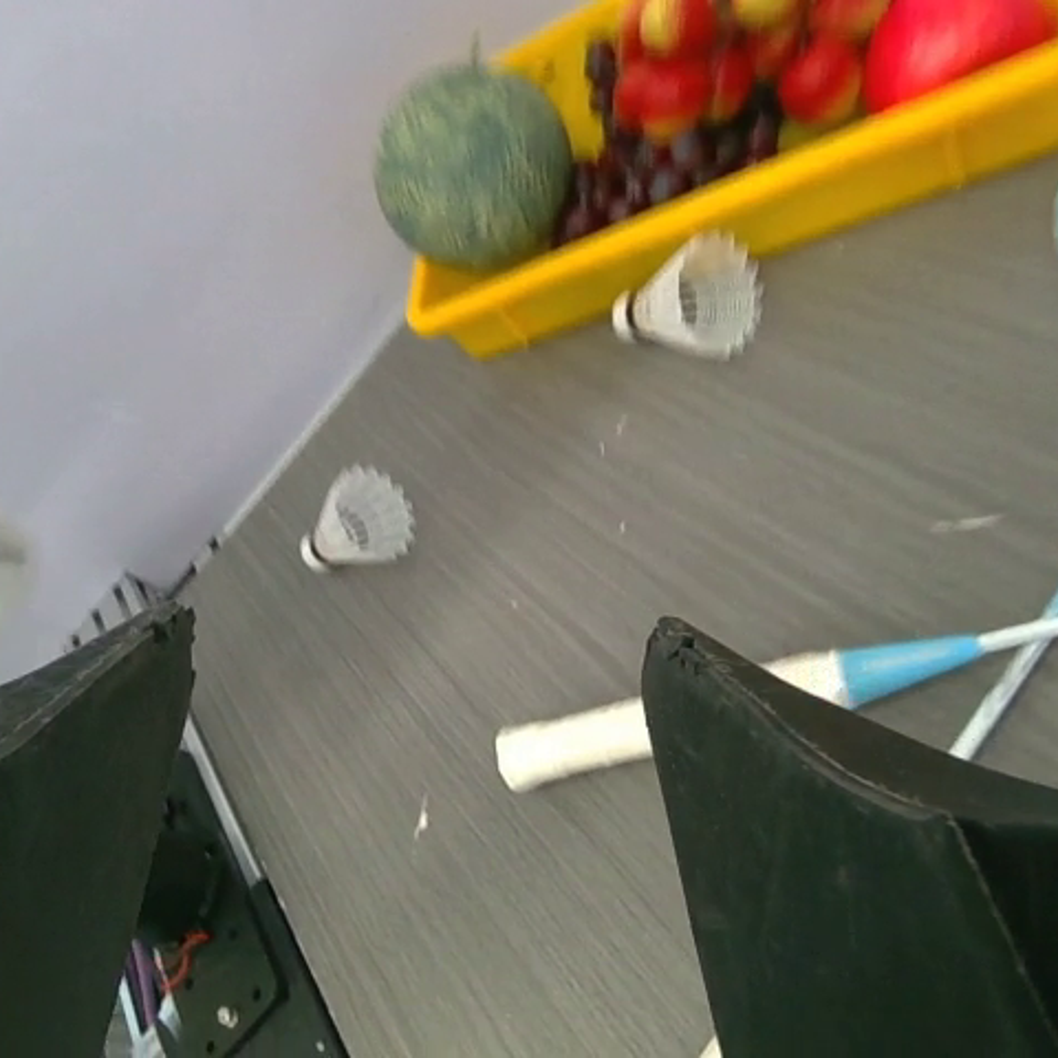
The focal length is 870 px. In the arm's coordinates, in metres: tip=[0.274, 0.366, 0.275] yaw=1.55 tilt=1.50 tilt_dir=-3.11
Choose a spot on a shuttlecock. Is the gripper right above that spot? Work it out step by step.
Shuttlecock: at (364, 523)
Where the gripper would land: (842, 896)
Error right in the picture ≈ -0.219 m
Error up in the picture ≈ 0.242 m
Picture right, in the arm's axes = (cos(yaw), sin(yaw)) = (cos(1.55), sin(1.55)) = (0.021, 1.000)
Picture up, in the arm's axes = (-sin(yaw), cos(yaw)) = (-1.000, 0.021)
Move = error right × picture right + error up × picture up = -0.219 × (0.021, 1.000) + 0.242 × (-1.000, 0.021) = (-0.247, -0.214) m
Goal = tip + move = (0.274, 0.366) + (-0.247, -0.214) = (0.027, 0.152) m
Length of the move = √((-0.247)² + (-0.214)²) = 0.327 m
Lined up (within 0.02 m)? 0.327 ≥ 0.02, so no
